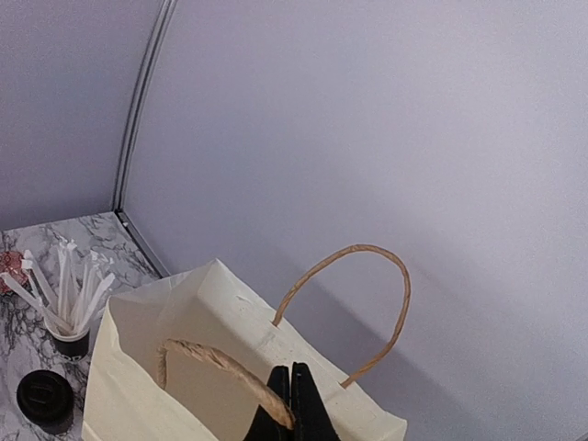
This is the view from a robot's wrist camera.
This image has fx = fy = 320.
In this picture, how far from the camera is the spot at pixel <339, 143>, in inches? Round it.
approx. 18 inches
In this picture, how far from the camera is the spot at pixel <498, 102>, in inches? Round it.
approx. 13 inches
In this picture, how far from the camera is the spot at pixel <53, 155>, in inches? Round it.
approx. 26 inches
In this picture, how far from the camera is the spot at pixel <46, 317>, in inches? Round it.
approx. 15 inches
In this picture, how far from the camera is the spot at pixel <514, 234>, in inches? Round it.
approx. 13 inches
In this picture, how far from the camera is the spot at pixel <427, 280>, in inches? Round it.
approx. 16 inches
